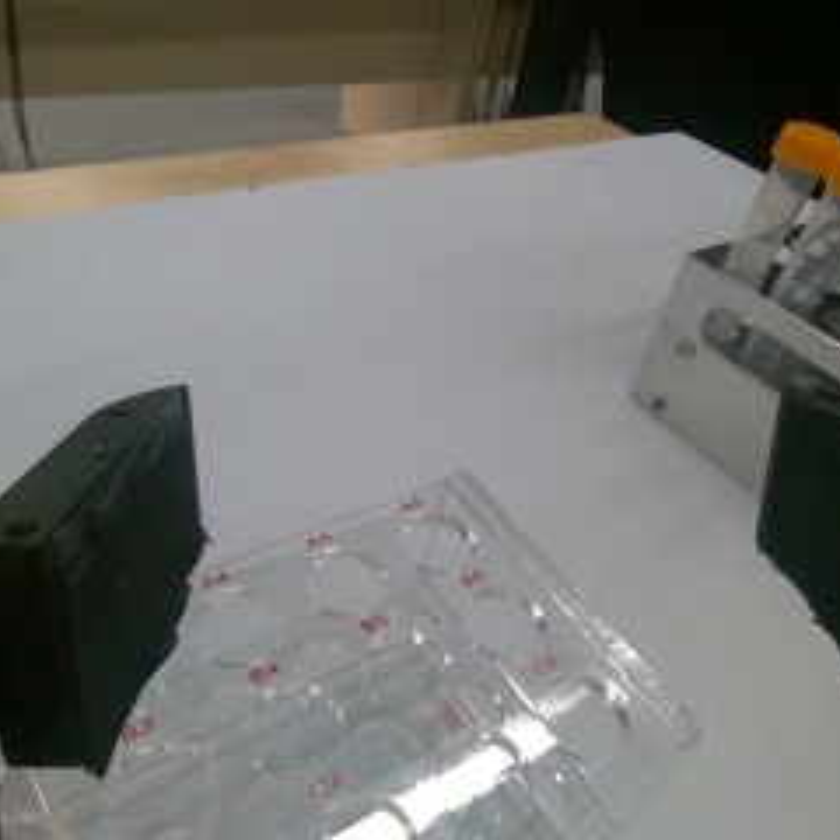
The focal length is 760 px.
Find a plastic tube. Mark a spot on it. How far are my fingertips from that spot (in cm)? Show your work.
Where the fingertips would meet: pixel (466, 470), depth ≈ 11.4 cm
Plastic tube: pixel (806, 145), depth ≈ 26.0 cm
Forward = object depth − fingertip depth = 26.0 − 11.4 = 14.6 cm
Right of the fingertips ≈ 13.0 cm
Down from the fingertips ≈ -10.2 cm
Total distance = √(forward² + right² + down²) = √(14.6² + 13.0² + (-10.2)²) = 22.0 cm
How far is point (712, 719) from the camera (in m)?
0.23
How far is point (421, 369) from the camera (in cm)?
34.1
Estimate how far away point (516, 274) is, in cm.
41.8
